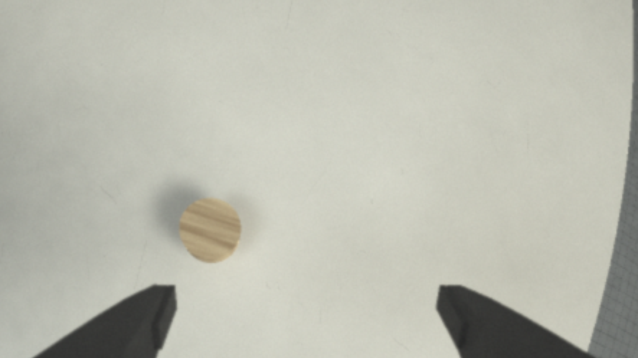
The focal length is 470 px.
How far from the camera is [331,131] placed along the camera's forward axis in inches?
11.96

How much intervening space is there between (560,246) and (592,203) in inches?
2.00

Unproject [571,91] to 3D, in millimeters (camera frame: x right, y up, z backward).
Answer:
(215, 71, -357)

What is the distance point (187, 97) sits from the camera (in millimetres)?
292

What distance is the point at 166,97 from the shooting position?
289 mm

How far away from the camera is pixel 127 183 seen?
0.27 m

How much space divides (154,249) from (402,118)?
0.18 metres

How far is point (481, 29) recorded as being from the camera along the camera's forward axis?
355mm

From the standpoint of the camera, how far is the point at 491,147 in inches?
12.76

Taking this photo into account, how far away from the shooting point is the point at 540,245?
1.018 ft

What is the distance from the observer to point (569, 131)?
0.34m

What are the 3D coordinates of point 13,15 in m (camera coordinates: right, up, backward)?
(-0.226, 0.122, -0.284)

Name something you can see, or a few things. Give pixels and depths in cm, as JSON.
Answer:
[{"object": "cylinder", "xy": [210, 230], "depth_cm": 24.9}]

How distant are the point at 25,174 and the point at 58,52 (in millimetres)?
91

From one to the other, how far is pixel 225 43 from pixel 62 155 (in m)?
0.13
